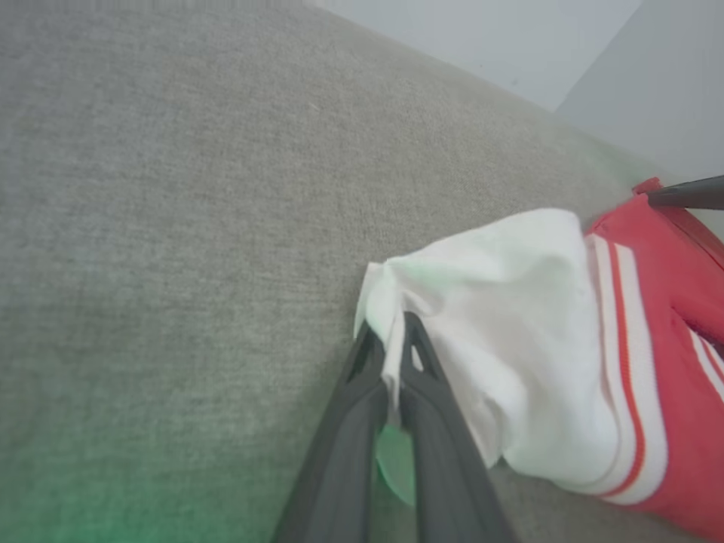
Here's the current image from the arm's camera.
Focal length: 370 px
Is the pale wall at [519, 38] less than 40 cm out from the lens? No.
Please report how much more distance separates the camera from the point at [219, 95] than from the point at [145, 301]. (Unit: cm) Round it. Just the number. 5
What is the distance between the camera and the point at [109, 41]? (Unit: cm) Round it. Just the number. 14
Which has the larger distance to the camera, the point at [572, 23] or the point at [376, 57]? point at [572, 23]
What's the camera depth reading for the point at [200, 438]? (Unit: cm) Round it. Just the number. 8
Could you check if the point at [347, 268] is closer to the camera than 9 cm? No.
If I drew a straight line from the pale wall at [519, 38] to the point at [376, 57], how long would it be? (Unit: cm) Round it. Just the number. 43
